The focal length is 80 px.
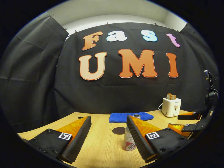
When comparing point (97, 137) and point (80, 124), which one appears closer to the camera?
point (80, 124)

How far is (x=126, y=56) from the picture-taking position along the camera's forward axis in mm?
629

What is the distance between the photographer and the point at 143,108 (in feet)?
2.030

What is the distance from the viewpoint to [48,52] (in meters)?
0.534

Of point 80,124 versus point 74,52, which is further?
point 74,52

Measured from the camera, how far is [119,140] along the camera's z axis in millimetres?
242

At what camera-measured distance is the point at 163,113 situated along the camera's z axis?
0.482m

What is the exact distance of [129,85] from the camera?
24.24 inches

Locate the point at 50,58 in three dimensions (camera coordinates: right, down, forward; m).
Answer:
(-0.686, -0.342, 0.574)

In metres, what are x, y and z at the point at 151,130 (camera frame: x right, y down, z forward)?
(0.059, 0.076, 0.076)

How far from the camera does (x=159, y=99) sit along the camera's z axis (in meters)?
0.591

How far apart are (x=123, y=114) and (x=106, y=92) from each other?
0.252 meters

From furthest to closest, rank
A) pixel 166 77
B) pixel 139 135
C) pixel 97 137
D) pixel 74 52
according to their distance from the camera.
pixel 74 52, pixel 166 77, pixel 97 137, pixel 139 135

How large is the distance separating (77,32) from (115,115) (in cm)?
147.3

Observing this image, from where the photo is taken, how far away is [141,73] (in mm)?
610

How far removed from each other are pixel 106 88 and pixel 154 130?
22.16 inches

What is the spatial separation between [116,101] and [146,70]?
0.406 m

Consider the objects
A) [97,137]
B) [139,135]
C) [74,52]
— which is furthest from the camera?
[74,52]

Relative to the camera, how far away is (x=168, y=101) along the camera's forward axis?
17.03 inches

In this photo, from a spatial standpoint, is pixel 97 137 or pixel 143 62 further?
pixel 143 62

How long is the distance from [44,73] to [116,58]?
2.402 feet

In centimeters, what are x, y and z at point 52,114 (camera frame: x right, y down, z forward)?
(-58.1, 34.3, 49.4)

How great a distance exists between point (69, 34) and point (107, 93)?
142.8cm
